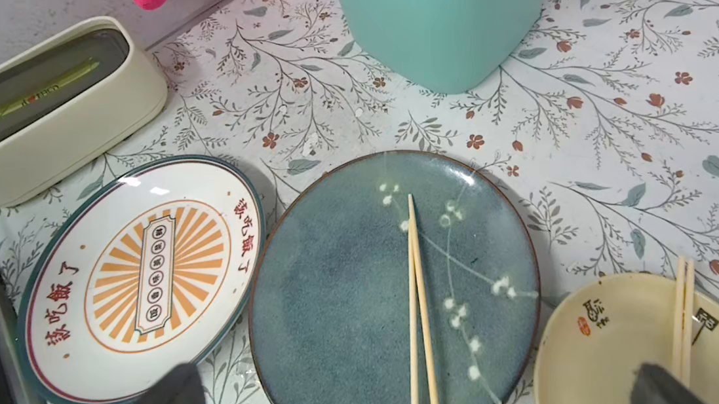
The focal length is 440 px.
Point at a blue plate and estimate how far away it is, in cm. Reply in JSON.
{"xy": [339, 302], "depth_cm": 34.0}
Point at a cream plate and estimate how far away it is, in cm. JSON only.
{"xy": [611, 370], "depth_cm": 29.9}
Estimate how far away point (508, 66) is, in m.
0.47
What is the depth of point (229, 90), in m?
0.50
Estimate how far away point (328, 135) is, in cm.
44.8
